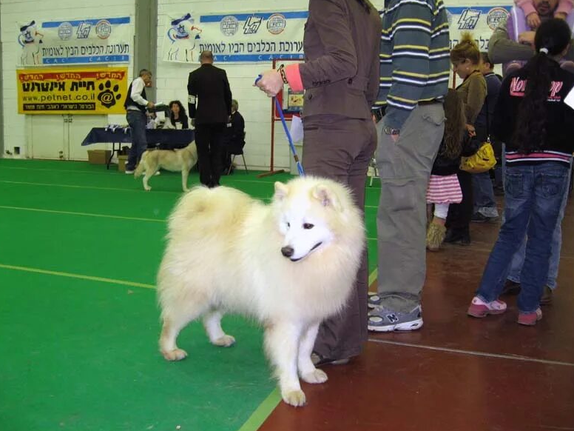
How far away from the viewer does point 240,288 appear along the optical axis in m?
2.31

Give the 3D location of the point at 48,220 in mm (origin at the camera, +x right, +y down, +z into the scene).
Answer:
(-2562, 52, 5726)

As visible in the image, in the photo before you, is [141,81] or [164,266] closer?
[164,266]

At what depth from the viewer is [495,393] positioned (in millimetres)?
2311

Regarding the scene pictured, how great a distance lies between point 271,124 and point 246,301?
984 centimetres

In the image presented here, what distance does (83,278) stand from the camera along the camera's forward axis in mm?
3720

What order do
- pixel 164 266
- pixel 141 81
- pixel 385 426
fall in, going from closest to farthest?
pixel 385 426 < pixel 164 266 < pixel 141 81

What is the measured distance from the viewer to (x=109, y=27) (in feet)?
42.3

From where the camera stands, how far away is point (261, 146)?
12.1 metres

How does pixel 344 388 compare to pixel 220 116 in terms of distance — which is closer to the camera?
pixel 344 388

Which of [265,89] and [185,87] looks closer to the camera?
[265,89]

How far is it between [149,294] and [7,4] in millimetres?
13953

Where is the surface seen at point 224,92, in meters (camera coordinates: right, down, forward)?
(-0.90, -1.77, 7.70)

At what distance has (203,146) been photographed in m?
7.66

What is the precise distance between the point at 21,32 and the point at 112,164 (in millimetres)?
4841

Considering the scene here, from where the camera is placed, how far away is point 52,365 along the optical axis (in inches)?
95.2

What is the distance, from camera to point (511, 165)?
305 cm

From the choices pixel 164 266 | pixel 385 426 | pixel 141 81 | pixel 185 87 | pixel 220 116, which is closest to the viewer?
pixel 385 426

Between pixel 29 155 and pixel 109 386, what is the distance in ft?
45.0

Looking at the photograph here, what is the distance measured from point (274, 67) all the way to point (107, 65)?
4737 millimetres

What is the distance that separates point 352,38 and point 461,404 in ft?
5.28

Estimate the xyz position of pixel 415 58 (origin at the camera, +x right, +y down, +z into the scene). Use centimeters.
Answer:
(62, -76, 257)

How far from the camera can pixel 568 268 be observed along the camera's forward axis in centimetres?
443
